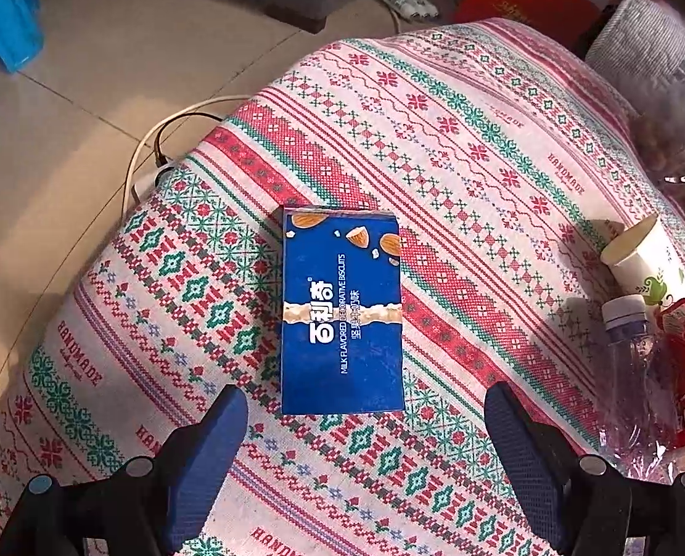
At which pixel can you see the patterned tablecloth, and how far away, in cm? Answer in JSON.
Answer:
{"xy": [436, 144], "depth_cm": 24.0}

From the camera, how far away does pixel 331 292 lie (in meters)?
0.17

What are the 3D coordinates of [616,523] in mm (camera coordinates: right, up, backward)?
(51, -46, -46)

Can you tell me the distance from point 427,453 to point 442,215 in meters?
0.14

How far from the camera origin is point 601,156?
0.919 feet

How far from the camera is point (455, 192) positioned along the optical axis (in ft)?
0.74

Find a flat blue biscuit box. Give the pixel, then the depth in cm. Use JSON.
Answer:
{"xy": [341, 317], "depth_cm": 16.8}

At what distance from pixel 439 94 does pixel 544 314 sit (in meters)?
0.17

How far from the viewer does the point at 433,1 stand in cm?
74.4

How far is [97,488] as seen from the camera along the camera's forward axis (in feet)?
0.21

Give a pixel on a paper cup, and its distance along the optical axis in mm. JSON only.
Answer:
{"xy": [648, 261], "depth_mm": 188}

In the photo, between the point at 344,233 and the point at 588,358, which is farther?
the point at 588,358

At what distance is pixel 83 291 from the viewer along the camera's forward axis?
0.17 m

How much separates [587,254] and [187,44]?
2.382ft

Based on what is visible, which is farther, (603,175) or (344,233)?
(603,175)

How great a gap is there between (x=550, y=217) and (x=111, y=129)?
0.61m

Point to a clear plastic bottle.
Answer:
(636, 378)

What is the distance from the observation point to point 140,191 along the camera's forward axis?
0.48m

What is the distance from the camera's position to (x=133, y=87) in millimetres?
527

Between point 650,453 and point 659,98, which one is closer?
point 650,453

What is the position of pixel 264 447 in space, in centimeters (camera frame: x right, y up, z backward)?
(-3.7, -7.7, -16.0)
